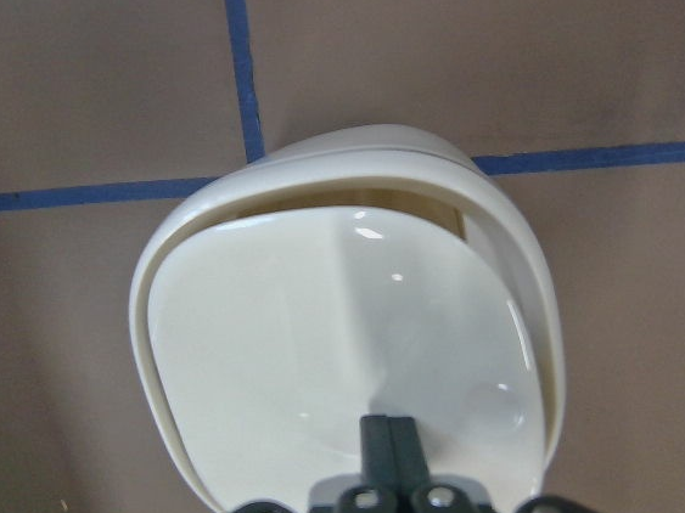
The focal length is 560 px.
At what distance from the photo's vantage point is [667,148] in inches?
10.36

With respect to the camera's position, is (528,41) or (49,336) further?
(49,336)

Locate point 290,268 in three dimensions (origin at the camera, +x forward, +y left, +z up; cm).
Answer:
(15.0, 1.4, -0.3)

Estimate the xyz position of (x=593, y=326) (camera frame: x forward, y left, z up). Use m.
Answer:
(0.297, -0.133, -0.037)

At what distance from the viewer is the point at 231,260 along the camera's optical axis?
0.152 meters

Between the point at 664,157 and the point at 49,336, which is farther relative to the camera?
the point at 49,336

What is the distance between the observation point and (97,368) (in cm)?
34.3

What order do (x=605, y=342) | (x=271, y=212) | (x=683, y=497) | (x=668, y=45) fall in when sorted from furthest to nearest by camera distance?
(x=683, y=497)
(x=605, y=342)
(x=668, y=45)
(x=271, y=212)

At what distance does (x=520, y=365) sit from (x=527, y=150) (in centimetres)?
15.0

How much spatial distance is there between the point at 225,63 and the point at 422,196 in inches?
6.54

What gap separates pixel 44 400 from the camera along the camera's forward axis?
357 mm

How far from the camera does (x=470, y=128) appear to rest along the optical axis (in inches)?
10.66

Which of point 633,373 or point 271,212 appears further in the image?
point 633,373

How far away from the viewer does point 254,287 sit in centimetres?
15.4

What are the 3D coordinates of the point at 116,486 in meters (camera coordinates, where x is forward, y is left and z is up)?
(0.374, 0.148, -0.151)

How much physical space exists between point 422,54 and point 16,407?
32.7cm

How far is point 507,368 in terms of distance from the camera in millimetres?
153

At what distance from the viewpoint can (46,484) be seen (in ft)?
1.246

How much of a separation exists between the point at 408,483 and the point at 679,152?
0.225 metres

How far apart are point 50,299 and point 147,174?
102 millimetres

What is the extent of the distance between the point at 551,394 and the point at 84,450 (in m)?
0.315

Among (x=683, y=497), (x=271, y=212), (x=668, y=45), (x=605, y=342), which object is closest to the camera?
(x=271, y=212)

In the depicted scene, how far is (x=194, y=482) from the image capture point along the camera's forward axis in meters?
0.183
